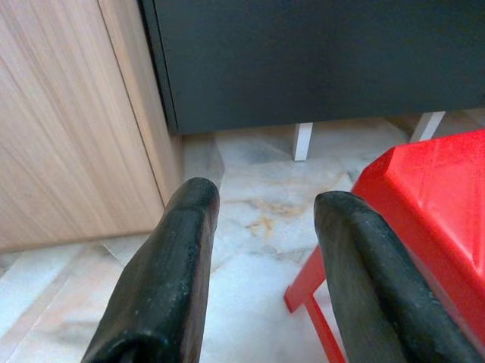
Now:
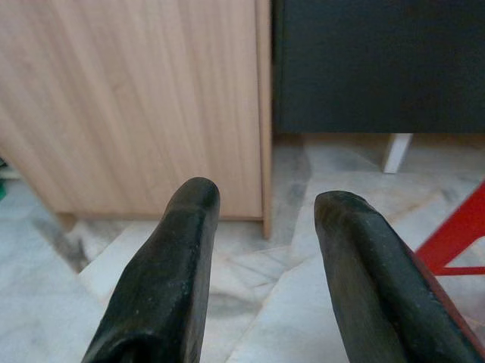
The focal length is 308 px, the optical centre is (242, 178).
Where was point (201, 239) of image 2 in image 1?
on the gripper
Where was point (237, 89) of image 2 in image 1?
[103, 97]
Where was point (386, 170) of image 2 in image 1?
[297, 158]
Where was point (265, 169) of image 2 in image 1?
[160, 179]
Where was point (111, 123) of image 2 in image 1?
out of view
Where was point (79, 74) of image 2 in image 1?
out of view
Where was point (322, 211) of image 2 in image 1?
on the gripper
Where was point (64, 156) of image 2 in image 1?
out of view
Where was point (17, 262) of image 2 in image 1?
out of view
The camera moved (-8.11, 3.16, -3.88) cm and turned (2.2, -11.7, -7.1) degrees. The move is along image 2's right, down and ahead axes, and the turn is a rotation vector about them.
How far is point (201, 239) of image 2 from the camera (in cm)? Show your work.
In image 1: it moves with the camera, so can't triangulate
Depth: about 7.1 cm
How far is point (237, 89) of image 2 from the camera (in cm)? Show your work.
In image 1: (103, 97)
Lens distortion: small
Without the rotation = (103, 97) rotated by (-2.2, 11.7, 7.1) degrees = (183, 103)
Shift in x = 183 - 237 = -54 px
Pixels from centre = 183 - 242 = -59 px
Depth = (focal length * move right - pixels from centre * move ahead) / shift = (308 * (-8.11) - (-59) * (-3.88)) / (-54) = (-2497.88 - 228.92) / (-54) = -2726.8 / (-54) = 50.5 cm
